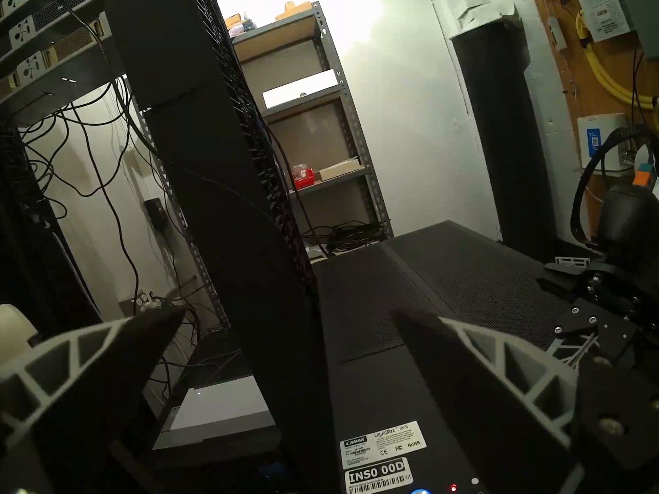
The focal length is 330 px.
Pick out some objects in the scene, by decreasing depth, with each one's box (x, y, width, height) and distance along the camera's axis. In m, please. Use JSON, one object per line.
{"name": "black power adapter", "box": [144, 198, 25, 35], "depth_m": 1.786}
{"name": "red plastic container", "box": [292, 164, 24, 26], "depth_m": 1.524}
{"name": "white flat box", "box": [263, 69, 75, 40], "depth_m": 1.466}
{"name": "white flat box", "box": [318, 158, 44, 23], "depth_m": 1.461}
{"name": "metal shelving unit", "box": [233, 2, 160, 236], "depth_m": 1.435}
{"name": "white flat box", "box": [153, 376, 121, 74], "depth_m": 0.895}

